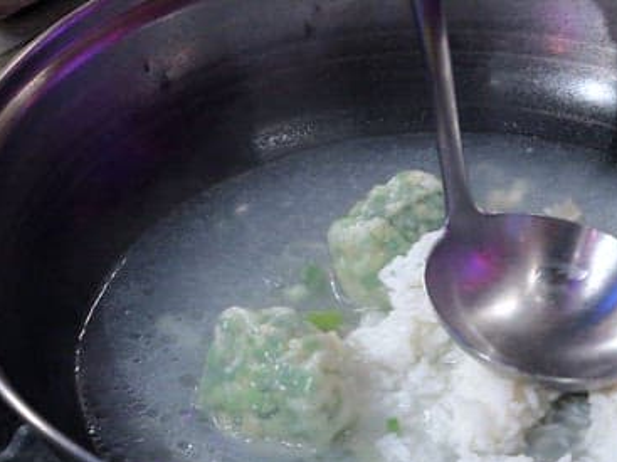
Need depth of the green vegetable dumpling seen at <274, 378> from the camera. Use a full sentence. The green vegetable dumpling seen at <274, 378> sits 62.7 centimeters from the camera.
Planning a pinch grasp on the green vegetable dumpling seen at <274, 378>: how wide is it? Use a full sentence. The span of the green vegetable dumpling seen at <274, 378> from edge to edge is 5.4 centimeters.
